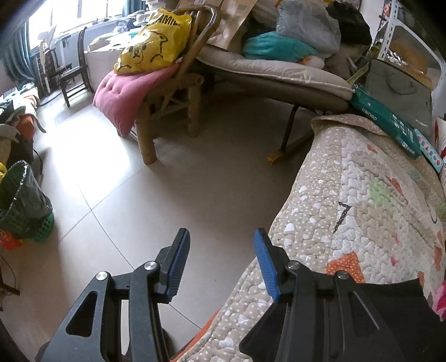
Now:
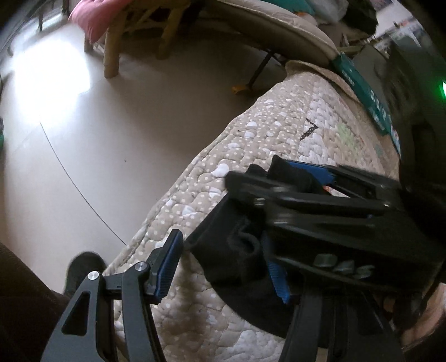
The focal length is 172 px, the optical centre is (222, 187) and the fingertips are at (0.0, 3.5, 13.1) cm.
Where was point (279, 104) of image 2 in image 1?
[312, 192]
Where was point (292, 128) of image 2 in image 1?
[326, 222]
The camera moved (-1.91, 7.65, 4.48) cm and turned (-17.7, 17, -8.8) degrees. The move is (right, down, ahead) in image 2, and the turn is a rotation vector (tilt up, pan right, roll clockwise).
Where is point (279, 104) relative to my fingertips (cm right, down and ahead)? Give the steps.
Same point in image 1: (312, 192)
Lens distortion: too large to triangulate
Depth by eye ≈ 25.0 cm
Right of the camera ≈ 9.5 cm
Down from the camera ≈ -13.8 cm
From the fingertips = (right, down, depth) − fingertips = (9.5, -13.8, 25.0) − (0.0, 3.5, 13.1) = (9.5, -17.3, 11.9) cm
Between the fingers? no
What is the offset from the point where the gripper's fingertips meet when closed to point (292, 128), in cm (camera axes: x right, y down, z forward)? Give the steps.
Same point in image 1: (326, 222)
Lens distortion: too large to triangulate
Depth by eye ≈ 21.4 cm
Right of the camera ≈ 9.7 cm
Down from the camera ≈ -8.2 cm
From the fingertips = (right, down, depth) − fingertips = (9.7, -8.2, 21.4) − (0.0, 3.5, 13.1) = (9.7, -11.7, 8.3) cm
Between the fingers? no
